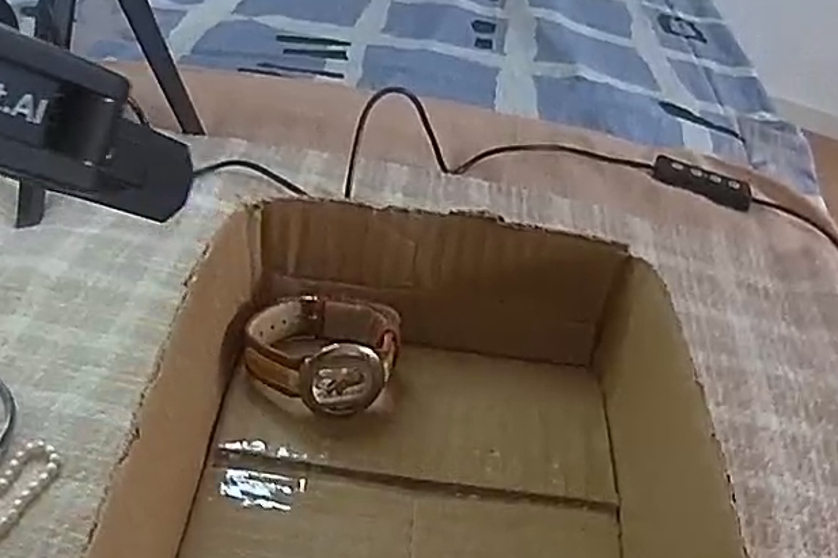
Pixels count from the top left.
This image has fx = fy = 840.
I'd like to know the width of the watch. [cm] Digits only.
5.8

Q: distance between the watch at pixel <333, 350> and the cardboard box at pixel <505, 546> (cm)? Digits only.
9.4

